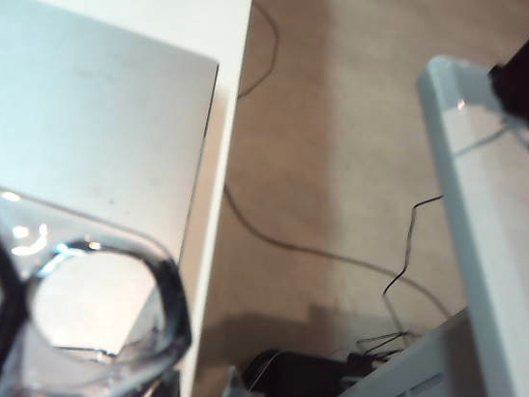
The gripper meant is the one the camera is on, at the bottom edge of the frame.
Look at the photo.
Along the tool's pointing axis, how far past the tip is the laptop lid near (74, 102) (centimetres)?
15

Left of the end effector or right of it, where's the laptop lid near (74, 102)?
left

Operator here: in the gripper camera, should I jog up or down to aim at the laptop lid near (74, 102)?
up

